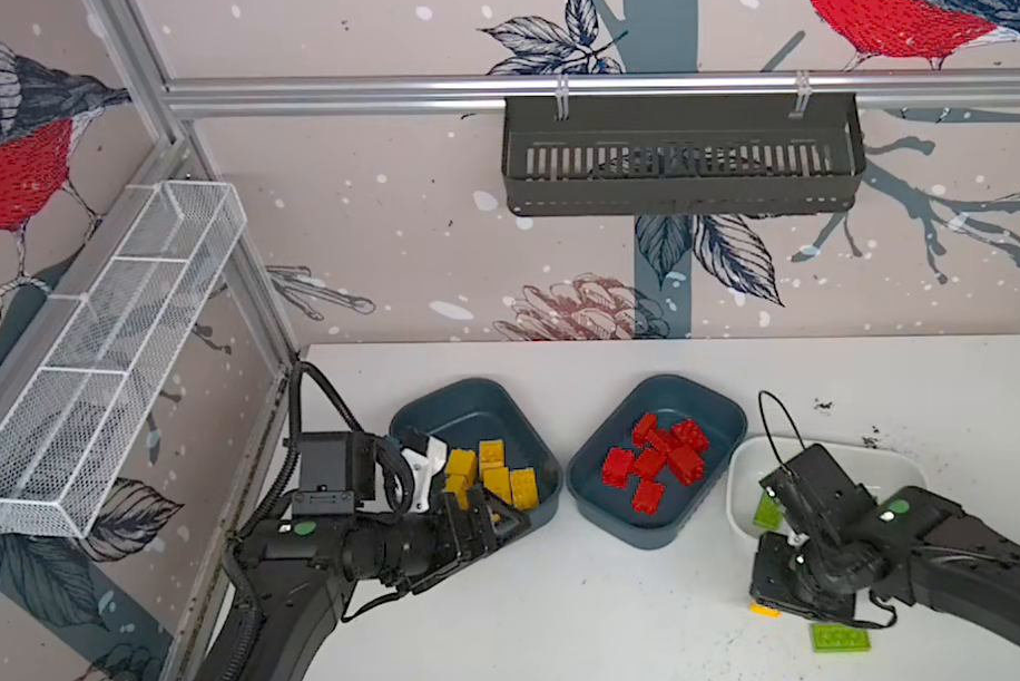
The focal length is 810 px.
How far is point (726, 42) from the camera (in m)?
0.96
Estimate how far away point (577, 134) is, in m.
0.98
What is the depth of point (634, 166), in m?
1.09
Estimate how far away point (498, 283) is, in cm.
122.3
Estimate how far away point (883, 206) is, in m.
1.11
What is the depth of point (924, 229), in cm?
115.1
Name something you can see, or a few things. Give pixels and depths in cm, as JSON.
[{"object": "red lego brick", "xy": [686, 459], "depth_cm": 107.8}, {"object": "red lego brick", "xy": [685, 433], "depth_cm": 111.2}, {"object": "black hanging wire basket", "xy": [562, 155], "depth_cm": 97.4}, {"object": "white mesh wire shelf", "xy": [101, 353], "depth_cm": 81.0}]
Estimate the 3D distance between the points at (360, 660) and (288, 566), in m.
0.39
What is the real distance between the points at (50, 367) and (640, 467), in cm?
65.2
